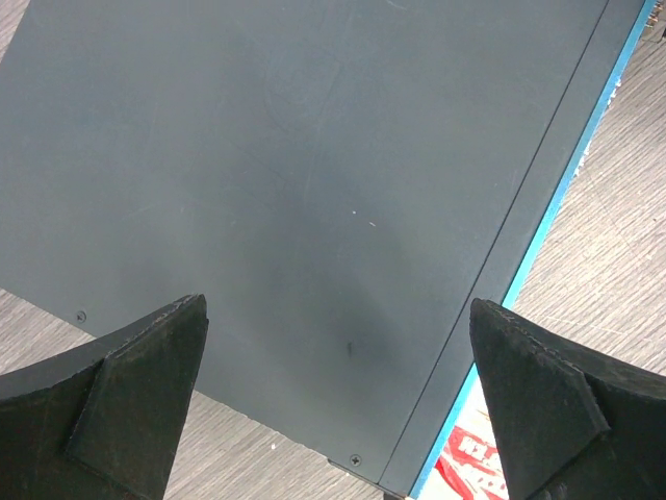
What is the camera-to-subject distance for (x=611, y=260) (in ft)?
0.803

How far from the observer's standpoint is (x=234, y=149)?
22.2 centimetres

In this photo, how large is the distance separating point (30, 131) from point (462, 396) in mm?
252

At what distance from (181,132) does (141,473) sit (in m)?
0.166

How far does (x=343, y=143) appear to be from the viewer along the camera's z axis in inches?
8.55

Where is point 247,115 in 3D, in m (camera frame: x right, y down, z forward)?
(-0.042, -0.066, 0.222)

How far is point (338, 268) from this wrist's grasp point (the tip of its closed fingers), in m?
0.066

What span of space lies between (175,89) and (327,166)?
8.6cm

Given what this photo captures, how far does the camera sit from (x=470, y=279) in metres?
0.209

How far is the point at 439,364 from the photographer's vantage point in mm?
209

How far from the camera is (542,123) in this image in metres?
0.209

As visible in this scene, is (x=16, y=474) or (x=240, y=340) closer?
(x=16, y=474)

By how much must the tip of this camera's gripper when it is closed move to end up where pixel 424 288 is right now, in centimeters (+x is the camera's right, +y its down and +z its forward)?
(4.2, -0.1, 6.2)

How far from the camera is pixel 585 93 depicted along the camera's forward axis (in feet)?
0.682

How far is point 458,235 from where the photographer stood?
0.210 m

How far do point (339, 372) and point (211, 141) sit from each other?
12.9 centimetres

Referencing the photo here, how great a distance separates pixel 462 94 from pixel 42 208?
0.216 meters

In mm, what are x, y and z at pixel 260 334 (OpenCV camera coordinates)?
(-35, 41, 217)

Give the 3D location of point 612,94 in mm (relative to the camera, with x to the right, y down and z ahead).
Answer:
(134, -75, 211)

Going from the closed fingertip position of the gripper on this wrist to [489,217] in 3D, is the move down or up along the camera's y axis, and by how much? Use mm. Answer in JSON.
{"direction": "up", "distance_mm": 34}

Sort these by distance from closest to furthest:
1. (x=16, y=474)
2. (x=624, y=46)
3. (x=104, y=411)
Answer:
(x=16, y=474), (x=104, y=411), (x=624, y=46)

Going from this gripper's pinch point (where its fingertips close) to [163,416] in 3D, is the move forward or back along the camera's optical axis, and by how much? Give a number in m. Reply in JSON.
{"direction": "back", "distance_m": 0.033}

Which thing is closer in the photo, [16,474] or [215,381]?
[16,474]

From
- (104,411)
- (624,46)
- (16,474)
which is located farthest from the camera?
(624,46)

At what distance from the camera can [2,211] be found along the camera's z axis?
0.231 m

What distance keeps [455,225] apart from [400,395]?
84 mm

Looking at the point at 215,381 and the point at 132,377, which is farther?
the point at 215,381
